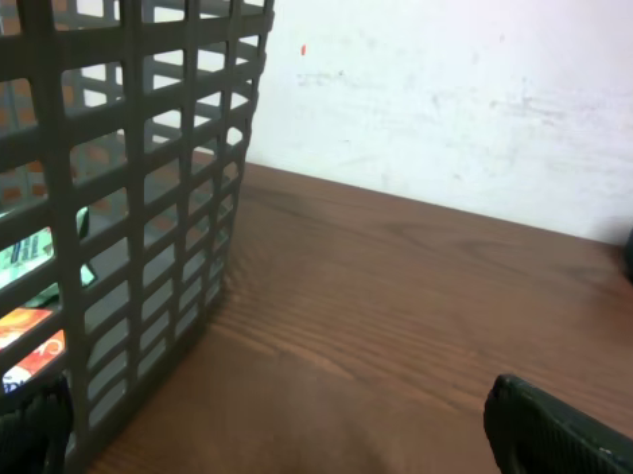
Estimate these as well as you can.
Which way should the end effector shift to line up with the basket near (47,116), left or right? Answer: left
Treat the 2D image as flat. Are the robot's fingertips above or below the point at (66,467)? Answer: above
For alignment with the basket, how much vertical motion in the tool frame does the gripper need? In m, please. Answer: up 0.051
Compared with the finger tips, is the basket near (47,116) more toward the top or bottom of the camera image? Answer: top
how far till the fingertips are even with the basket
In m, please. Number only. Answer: 0.050
